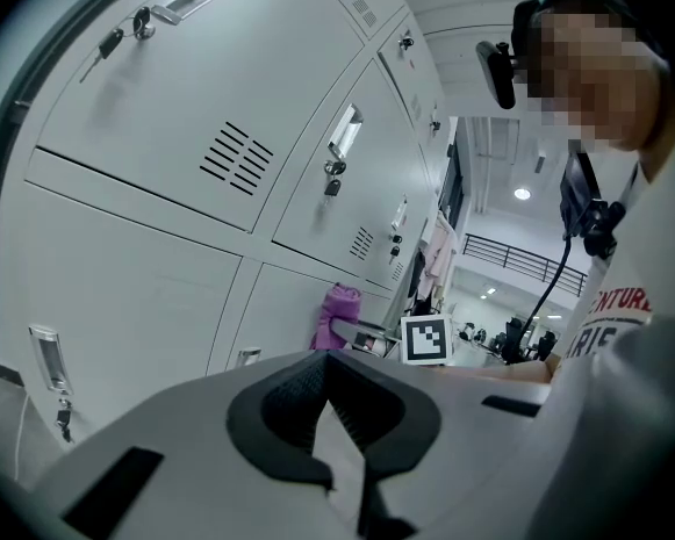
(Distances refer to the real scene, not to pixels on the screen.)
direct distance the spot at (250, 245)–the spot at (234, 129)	13.7 cm
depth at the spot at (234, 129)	13.8 cm
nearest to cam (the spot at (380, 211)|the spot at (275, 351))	The spot at (275, 351)
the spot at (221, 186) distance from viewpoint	15.4 cm
